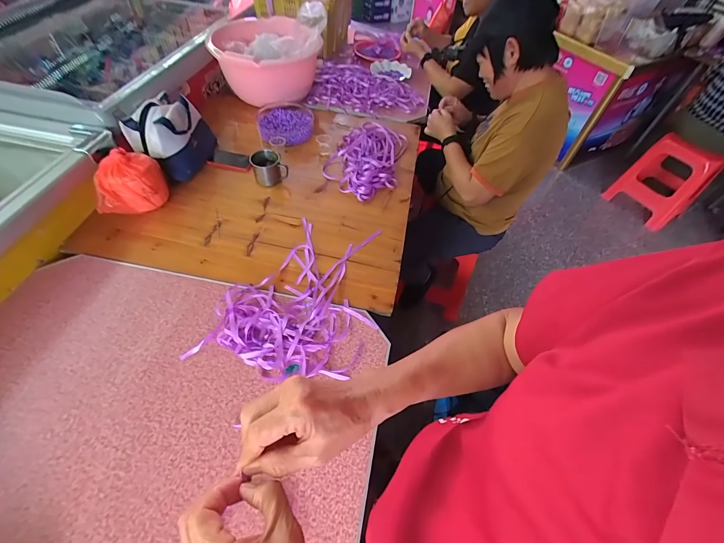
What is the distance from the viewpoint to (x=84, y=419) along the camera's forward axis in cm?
58.6

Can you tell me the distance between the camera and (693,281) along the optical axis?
0.646 feet

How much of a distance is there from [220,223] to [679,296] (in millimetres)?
903

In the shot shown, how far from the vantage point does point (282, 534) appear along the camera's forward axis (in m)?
0.250

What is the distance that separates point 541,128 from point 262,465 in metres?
0.917

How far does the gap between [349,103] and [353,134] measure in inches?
9.48

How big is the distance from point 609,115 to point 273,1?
1759 millimetres

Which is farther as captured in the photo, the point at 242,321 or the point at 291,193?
the point at 291,193

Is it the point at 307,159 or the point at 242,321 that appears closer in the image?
the point at 242,321

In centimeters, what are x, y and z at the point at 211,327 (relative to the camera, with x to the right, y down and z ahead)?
(-32.6, 12.1, 71.2)

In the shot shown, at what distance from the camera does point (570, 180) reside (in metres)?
1.968

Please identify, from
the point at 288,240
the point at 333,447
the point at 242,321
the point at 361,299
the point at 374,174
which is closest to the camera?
the point at 333,447

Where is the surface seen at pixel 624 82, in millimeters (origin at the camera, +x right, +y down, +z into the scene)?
(1246, -894, 1554)

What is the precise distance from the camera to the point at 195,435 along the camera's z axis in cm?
58.7

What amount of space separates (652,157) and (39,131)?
2.456m

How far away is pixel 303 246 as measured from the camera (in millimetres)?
847

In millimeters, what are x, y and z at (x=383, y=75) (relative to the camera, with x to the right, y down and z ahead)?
(90, -839, 1402)

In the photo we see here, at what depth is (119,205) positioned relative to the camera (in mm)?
837

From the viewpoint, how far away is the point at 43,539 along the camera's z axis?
48.8 cm

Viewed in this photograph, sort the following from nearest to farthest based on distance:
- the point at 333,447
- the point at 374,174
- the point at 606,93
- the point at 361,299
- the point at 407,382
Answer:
the point at 333,447 → the point at 407,382 → the point at 361,299 → the point at 374,174 → the point at 606,93

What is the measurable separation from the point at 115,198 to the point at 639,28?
2.199 metres

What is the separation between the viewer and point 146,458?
0.560 meters

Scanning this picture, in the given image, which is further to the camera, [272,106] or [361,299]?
[272,106]
